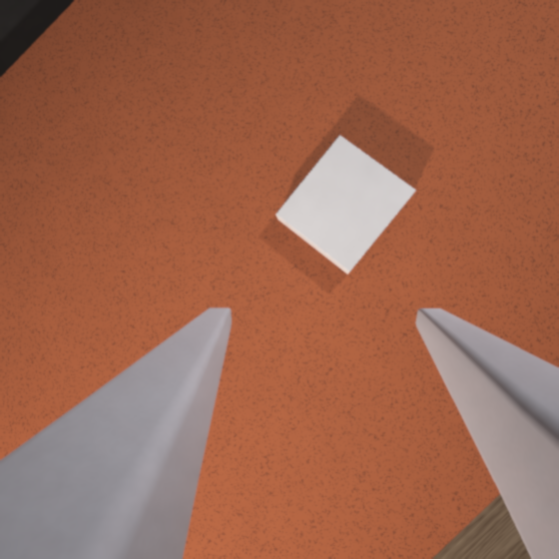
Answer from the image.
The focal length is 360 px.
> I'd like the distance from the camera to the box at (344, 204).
Relative to the camera, the box at (344, 204) sits at a depth of 32.9 cm.
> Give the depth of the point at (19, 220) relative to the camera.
The estimated depth of the point at (19, 220) from the camera is 38.8 cm.
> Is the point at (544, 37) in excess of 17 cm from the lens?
Yes
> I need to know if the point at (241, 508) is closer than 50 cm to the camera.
Yes
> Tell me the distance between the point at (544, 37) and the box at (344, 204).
Straight-line distance, the point at (544, 37) to the box at (344, 204): 24.8 cm.
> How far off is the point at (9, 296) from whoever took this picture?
The point at (9, 296) has a depth from the camera of 38.3 cm.
